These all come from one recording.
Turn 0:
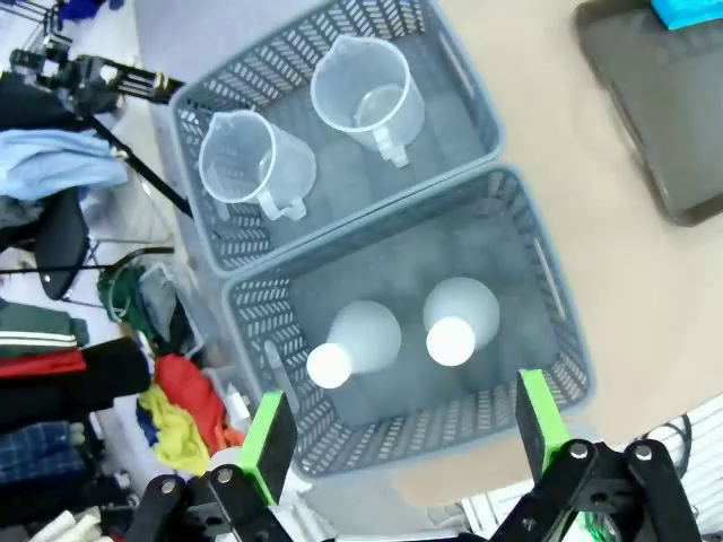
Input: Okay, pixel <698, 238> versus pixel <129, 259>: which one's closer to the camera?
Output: Pixel <698, 238> sits closer.
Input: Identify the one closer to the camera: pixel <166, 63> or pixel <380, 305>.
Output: Looks like pixel <380, 305>.
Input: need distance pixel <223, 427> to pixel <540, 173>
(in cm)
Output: Approximately 138.7 cm.
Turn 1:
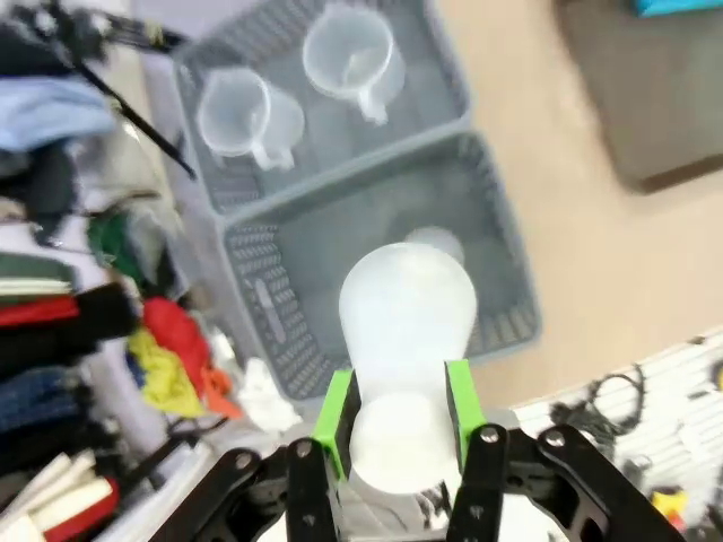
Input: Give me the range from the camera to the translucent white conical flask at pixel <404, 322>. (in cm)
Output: Roughly 18.3 cm from the viewpoint.
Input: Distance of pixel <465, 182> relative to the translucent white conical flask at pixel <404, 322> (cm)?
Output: Just about 34.8 cm.
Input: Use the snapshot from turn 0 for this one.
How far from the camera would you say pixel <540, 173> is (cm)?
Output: Pixel <540, 173> sits about 42.0 cm away.
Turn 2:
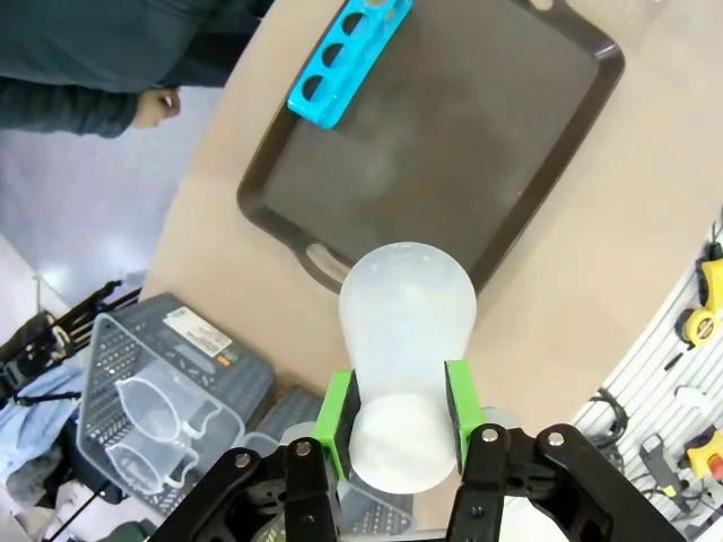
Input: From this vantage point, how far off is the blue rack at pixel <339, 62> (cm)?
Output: That's 35.6 cm.
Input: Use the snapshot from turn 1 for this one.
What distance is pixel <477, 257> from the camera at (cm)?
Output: 49.9 cm from the camera.
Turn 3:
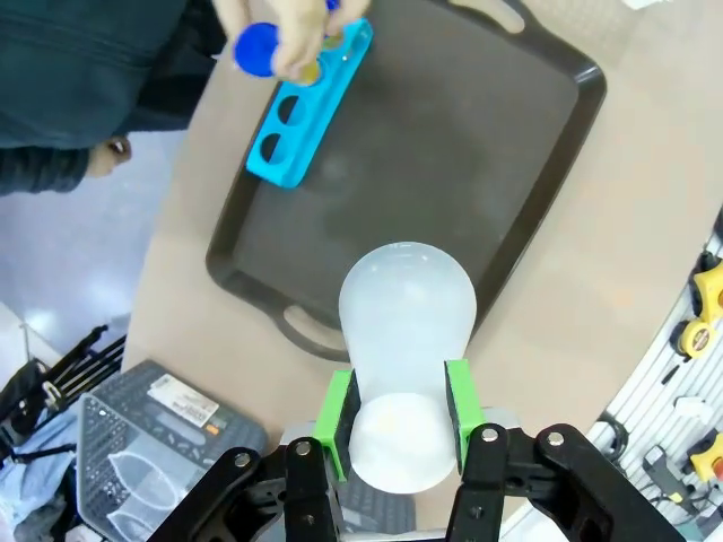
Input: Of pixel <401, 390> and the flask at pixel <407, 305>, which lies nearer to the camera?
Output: That would be pixel <401, 390>.
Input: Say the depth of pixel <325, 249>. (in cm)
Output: I'd estimate 42.7 cm.
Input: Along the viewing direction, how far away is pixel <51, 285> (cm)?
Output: Pixel <51, 285> sits about 157.5 cm away.
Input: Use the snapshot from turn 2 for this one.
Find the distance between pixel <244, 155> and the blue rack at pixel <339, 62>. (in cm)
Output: The distance is about 16.9 cm.
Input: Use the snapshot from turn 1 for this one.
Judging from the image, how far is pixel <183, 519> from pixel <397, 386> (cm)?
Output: ~8.9 cm
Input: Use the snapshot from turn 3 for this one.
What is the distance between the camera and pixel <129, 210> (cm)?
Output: It's roughly 141.6 cm from the lens.
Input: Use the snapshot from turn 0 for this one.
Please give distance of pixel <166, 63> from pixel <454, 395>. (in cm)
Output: Best guess: 197.0 cm.
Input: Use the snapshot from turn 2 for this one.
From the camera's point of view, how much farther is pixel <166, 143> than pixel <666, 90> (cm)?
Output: Around 106.8 cm deeper.
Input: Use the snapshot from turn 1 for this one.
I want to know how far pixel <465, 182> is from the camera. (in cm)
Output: Roughly 48.5 cm from the viewpoint.
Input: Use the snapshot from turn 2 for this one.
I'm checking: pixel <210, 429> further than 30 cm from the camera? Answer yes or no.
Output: Yes
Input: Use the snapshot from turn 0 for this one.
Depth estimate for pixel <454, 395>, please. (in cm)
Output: Maybe 45.6 cm.
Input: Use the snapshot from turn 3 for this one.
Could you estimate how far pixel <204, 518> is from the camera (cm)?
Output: Around 8.1 cm.
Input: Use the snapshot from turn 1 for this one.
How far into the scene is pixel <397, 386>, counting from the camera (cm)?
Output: It's roughly 14.6 cm from the lens.
